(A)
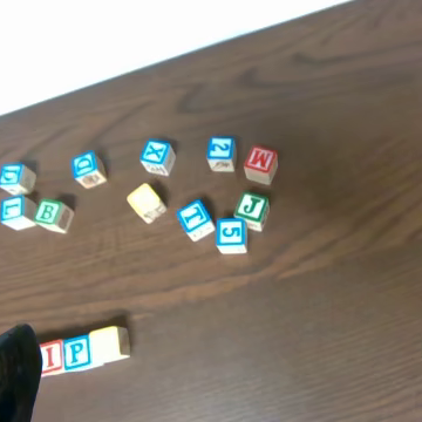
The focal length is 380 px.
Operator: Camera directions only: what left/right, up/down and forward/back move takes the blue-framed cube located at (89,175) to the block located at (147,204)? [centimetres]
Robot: Right 7.7 centimeters, then down 3.6 centimeters, then back 3.2 centimeters.
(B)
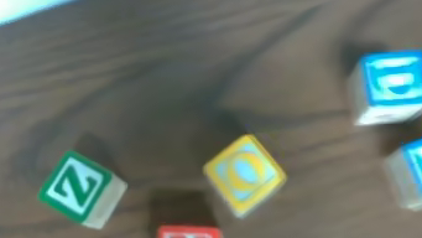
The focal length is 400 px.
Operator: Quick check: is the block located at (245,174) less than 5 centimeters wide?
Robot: Yes.
